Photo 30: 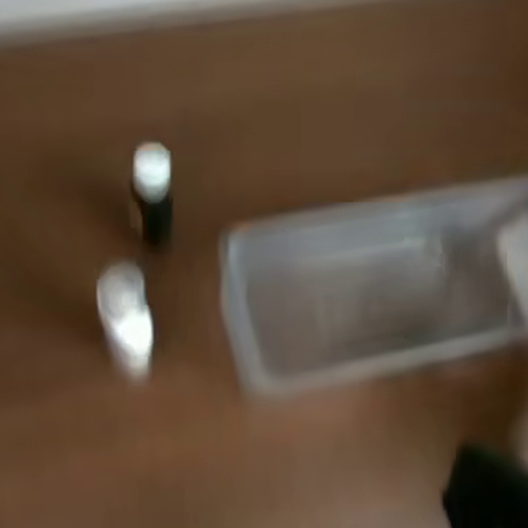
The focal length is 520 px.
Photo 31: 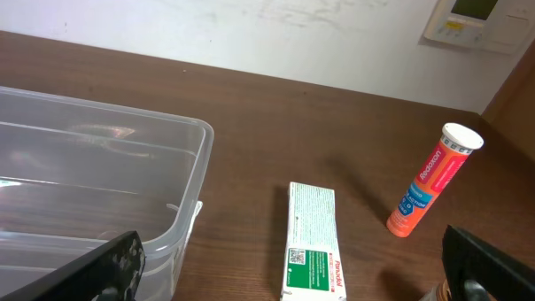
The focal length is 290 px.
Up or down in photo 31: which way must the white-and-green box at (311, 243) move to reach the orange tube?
up
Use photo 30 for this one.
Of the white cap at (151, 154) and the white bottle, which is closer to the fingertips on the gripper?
white bottle
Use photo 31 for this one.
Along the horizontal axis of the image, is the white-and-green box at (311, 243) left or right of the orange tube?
left
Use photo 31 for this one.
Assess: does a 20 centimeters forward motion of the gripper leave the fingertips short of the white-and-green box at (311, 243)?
Nope.
